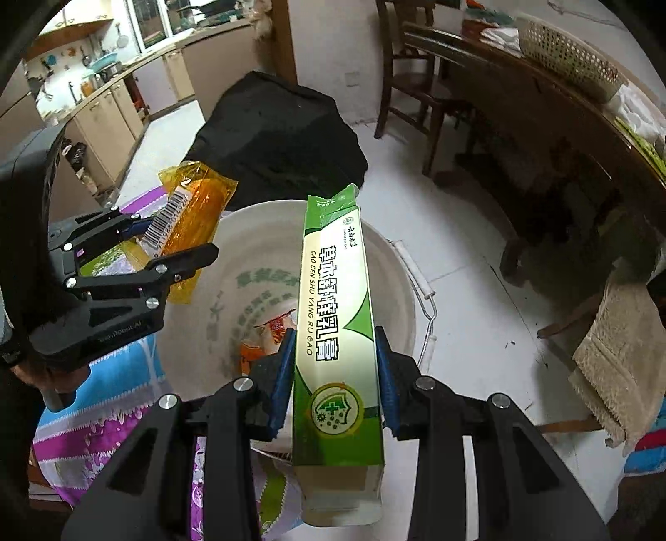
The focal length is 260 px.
### Which sits further from the lens, the spot at (161,419) or the spot at (327,155)?
I'd go with the spot at (327,155).

### Do you think the spot at (398,155) or the spot at (354,447) is closer to the camera?
The spot at (354,447) is closest.

### Is the spot at (278,121) more in the foreground than the spot at (327,92)?
yes

### Compute the depth of the spot at (215,252) in camera coordinates. Give it in mm.
The depth is 149 mm.

### For the log: distance between the spot at (327,92) and the spot at (354,447), in mm?
Roughly 1465 mm.

### how far is it the spot at (161,419) to the spot at (278,121)
Give it in mm.
The distance is about 1061 mm.

